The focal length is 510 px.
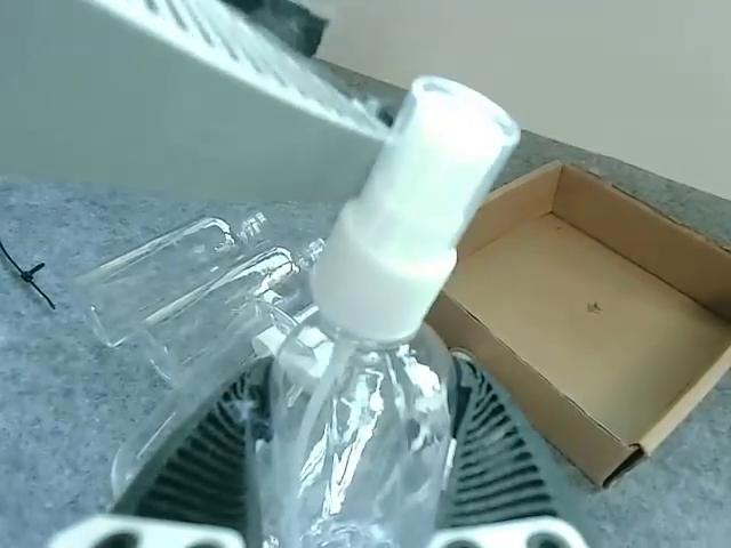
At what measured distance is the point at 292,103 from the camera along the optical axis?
0.07 m

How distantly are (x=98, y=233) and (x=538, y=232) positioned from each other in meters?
0.29

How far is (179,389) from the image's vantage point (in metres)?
0.26

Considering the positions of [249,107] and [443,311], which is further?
[443,311]

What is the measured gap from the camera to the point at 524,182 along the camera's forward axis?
13.10 inches

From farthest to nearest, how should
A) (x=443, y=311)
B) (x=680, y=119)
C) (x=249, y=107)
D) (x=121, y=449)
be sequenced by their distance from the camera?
(x=680, y=119) > (x=443, y=311) > (x=121, y=449) > (x=249, y=107)

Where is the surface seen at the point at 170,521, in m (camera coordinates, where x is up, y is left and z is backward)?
(-0.035, 0.030, -0.074)

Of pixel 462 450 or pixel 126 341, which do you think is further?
pixel 126 341

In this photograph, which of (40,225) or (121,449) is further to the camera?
(40,225)

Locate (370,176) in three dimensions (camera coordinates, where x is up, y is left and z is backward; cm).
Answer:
(1.7, 0.1, -8.8)

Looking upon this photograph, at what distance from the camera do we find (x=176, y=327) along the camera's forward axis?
0.28 meters

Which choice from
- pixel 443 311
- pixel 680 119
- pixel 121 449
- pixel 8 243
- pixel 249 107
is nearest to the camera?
pixel 249 107

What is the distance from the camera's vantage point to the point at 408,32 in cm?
47.7

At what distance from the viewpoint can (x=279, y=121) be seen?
0.241 feet

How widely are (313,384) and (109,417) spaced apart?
0.18m

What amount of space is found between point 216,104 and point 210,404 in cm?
5.7

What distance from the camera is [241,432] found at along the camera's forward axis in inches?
3.79

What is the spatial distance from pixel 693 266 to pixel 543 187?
4.05 inches

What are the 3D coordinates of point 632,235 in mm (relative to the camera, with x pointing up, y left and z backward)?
(25, -164, -333)

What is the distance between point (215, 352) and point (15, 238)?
0.17 metres

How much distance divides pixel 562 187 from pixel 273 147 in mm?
319

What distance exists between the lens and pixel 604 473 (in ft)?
0.74

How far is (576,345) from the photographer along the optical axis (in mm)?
290
